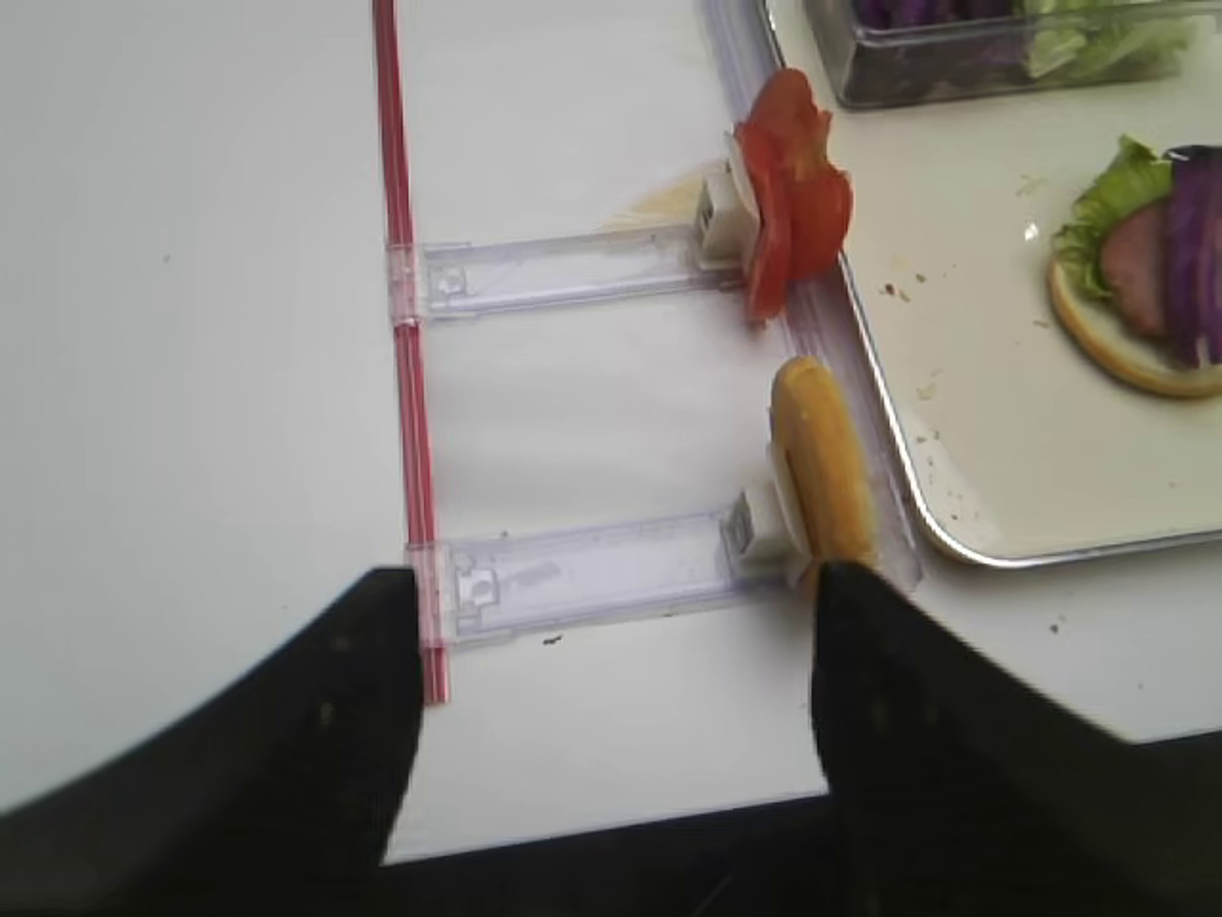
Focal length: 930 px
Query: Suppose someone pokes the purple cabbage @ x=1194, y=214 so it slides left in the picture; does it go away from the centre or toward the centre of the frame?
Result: toward the centre
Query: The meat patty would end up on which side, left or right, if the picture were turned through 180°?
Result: left
